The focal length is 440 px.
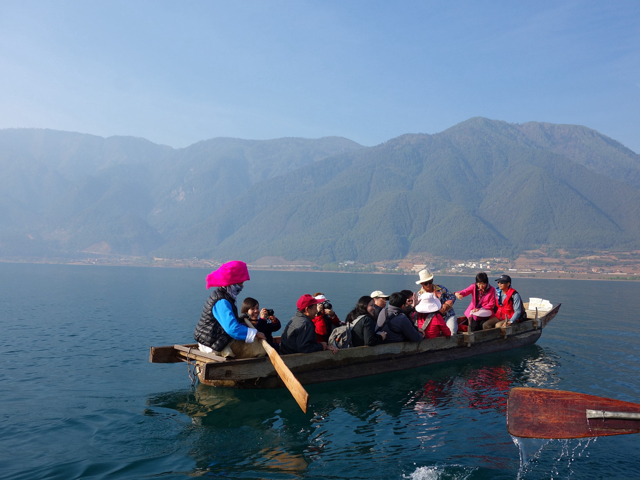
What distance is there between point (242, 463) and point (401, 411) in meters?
4.14

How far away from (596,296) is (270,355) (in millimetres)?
56977

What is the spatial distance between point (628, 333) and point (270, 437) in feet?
77.7

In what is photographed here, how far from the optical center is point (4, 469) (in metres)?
6.49

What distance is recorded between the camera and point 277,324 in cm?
1054

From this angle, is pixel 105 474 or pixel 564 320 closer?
pixel 105 474

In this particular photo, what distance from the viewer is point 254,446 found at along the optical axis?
296 inches

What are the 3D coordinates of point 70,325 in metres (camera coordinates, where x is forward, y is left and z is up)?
(22.79, 13.03, -4.47)

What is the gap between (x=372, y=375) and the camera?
11534 millimetres

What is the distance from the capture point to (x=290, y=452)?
7.37 metres

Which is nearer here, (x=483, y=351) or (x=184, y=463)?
(x=184, y=463)

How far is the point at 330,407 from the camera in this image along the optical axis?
969 cm

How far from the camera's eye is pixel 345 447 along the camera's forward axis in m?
7.67

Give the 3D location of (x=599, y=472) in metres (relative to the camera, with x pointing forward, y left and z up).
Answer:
(7.09, -4.41, -3.69)

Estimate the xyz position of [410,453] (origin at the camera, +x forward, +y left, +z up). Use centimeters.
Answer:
(751, -153, -362)

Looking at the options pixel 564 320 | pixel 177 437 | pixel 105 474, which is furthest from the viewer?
pixel 564 320

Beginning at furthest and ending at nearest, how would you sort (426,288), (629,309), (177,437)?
1. (629,309)
2. (426,288)
3. (177,437)

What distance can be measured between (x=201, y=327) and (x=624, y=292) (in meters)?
71.7

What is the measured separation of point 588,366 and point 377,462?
11.5 metres

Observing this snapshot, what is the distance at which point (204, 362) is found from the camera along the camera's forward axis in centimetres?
930

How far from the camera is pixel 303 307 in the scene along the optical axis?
32.0 feet

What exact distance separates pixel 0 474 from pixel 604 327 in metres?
28.4

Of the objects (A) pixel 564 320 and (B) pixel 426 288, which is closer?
(B) pixel 426 288
